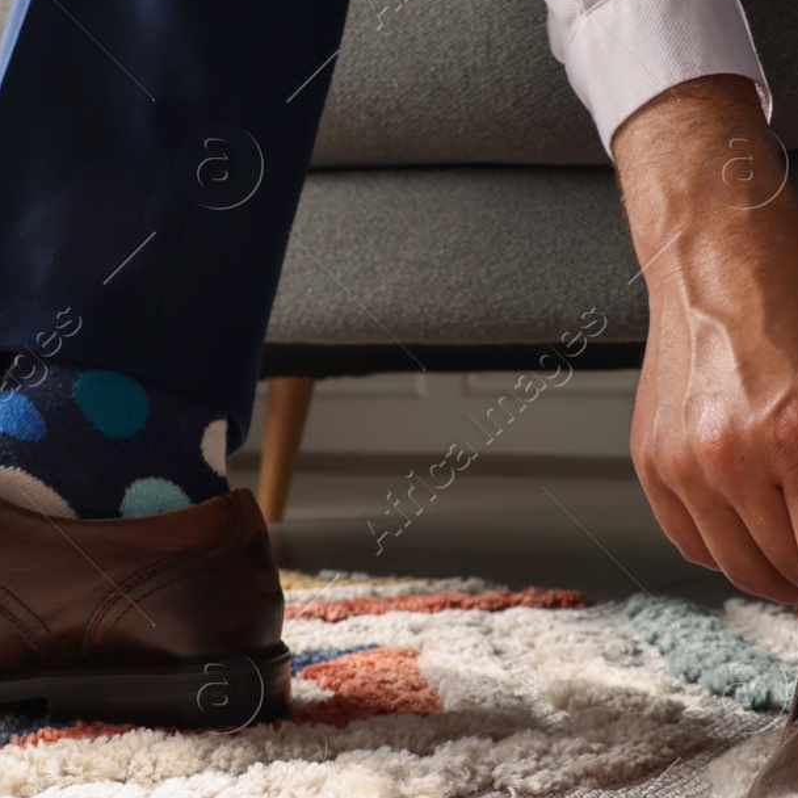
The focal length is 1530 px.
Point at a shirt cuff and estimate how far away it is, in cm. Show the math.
Pixel: (659, 42)
Opposite edges: (571, 79), (743, 5)
Apparent size = sqrt((743 - 571)^2 + (79 - 5)^2) = 187 px
Physical size ≈ 6.0 cm
Depth = focal length * physical size / apparent size = 1530 * 6.0 / 187 = 49.1 cm
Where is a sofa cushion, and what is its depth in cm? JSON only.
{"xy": [398, 40], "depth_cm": 86.0}
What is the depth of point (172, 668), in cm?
54.4
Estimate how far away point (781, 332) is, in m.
0.44
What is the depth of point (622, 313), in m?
0.84
